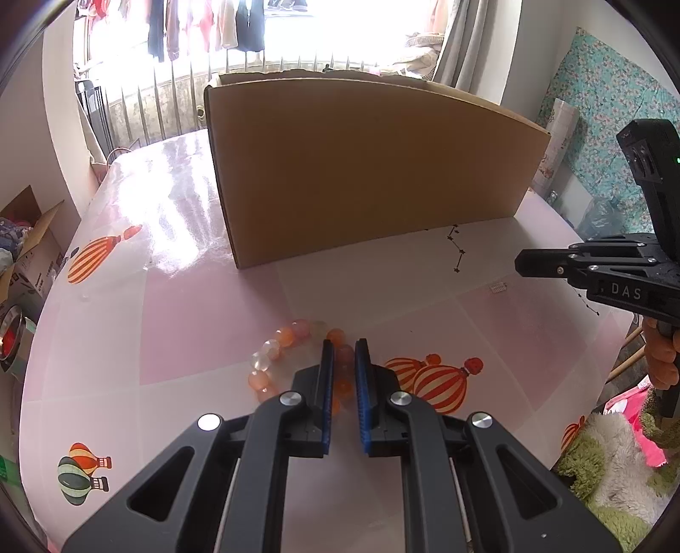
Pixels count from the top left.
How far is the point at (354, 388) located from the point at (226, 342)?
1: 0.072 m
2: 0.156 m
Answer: 1
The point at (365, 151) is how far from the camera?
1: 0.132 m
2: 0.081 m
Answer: 1
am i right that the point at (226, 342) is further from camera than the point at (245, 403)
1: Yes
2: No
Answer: 1
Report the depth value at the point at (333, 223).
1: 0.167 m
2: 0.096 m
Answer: 1
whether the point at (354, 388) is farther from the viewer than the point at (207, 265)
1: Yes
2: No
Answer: 2
